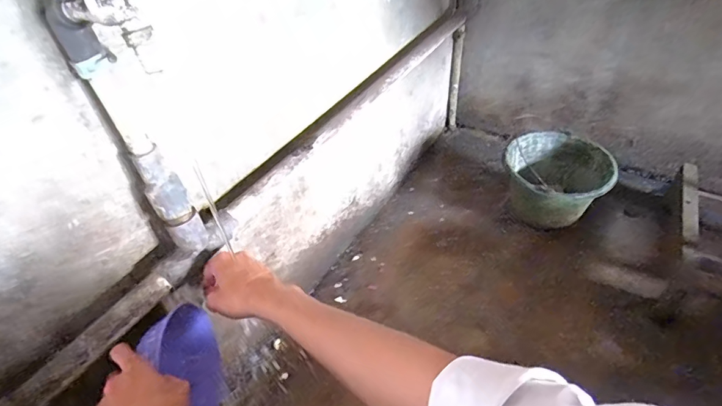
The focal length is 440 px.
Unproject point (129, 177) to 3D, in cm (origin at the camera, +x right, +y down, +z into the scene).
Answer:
(-26.6, -2.9, 50.9)

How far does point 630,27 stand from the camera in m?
1.004

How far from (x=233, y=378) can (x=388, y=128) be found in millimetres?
635

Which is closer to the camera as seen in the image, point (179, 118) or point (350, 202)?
point (179, 118)

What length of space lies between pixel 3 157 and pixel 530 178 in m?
0.997

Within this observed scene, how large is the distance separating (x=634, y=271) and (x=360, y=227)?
62.7cm

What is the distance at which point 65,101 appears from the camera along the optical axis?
0.424 meters

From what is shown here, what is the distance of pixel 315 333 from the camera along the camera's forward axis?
0.389 m

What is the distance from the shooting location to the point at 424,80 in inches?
44.68

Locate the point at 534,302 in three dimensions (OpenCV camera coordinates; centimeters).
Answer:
(37.0, 21.1, 94.0)

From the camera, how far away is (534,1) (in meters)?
1.057

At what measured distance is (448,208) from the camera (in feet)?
3.809

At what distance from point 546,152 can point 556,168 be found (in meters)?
0.049

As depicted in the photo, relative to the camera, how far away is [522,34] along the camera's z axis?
111.7 centimetres

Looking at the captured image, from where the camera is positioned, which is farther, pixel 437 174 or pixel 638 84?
pixel 437 174

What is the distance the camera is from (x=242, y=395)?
32.68 inches

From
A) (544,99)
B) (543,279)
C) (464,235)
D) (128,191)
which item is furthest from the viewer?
(544,99)

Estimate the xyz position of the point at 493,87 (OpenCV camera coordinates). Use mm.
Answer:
(381, -332, 1267)

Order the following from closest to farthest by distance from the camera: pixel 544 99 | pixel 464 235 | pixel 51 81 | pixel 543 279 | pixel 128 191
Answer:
pixel 51 81 < pixel 128 191 < pixel 543 279 < pixel 464 235 < pixel 544 99

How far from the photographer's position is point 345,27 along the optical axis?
777 millimetres

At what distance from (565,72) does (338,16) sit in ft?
2.204

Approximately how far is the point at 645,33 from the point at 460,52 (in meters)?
0.446
